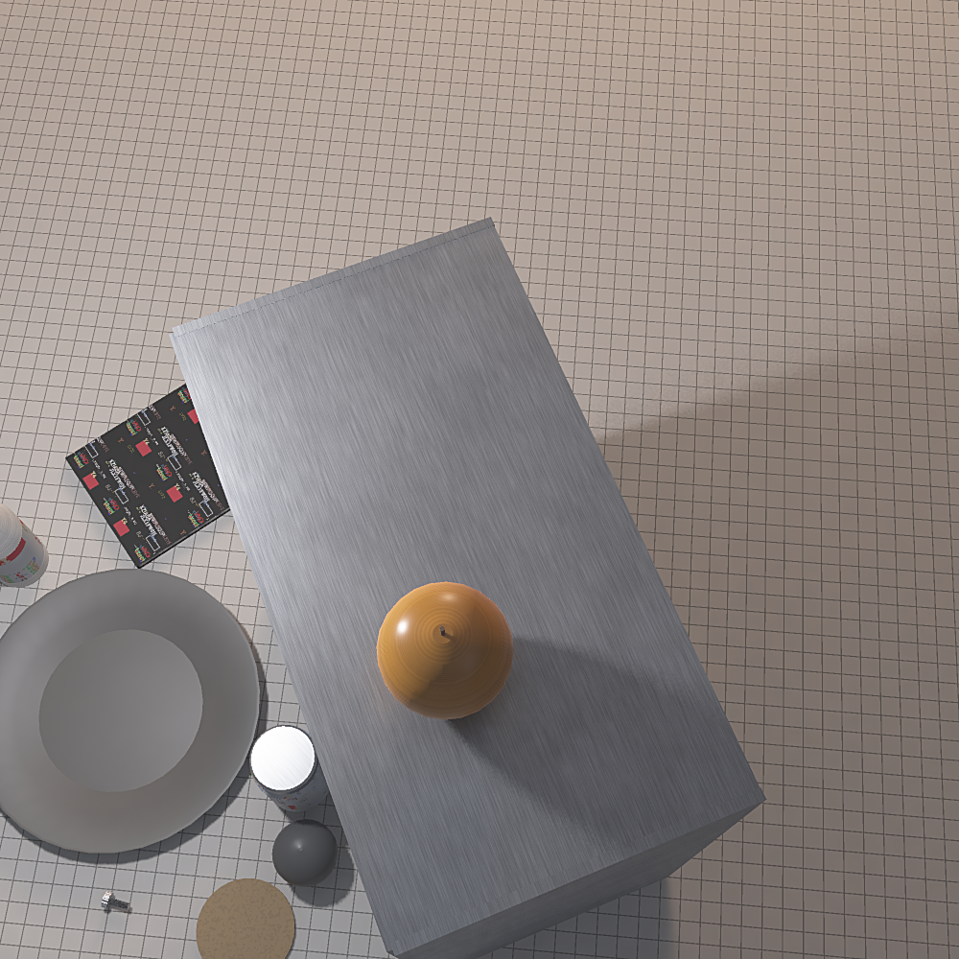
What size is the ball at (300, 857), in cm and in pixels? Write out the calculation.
Physical span ≈ 5.5 cm
Opposite edges: (281, 877), (328, 829)
Apparent span = sqrt((328 - 281)^2 + (877 - 829)^2) = 67 px
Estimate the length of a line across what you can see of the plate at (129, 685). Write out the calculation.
Physical span ≈ 25.8 cm
Opposite edges: (129, 569), (129, 849)
Apparent span = 849 - 569 = 280 px
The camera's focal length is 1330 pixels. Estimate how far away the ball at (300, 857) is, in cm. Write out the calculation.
Distance from the camera = focal length * physical span / apparent span = 1330 * 5.5 / 67 = 109.2 cm
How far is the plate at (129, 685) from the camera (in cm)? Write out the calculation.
Distance from the camera = focal length * physical span / apparent span = 1330 * 25.8 / 280 = 122.5 cm
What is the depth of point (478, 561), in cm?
80.0
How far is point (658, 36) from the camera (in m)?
1.512
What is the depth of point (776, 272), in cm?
139.6
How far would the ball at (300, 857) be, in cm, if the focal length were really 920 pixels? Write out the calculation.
Distance from the camera = focal length * physical span / apparent span = 920 * 5.5 / 67 = 75.5 cm
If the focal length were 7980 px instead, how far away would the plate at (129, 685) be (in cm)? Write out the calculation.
Distance from the camera = focal length * physical span / apparent span = 7980 * 25.8 / 280 = 735.3 cm
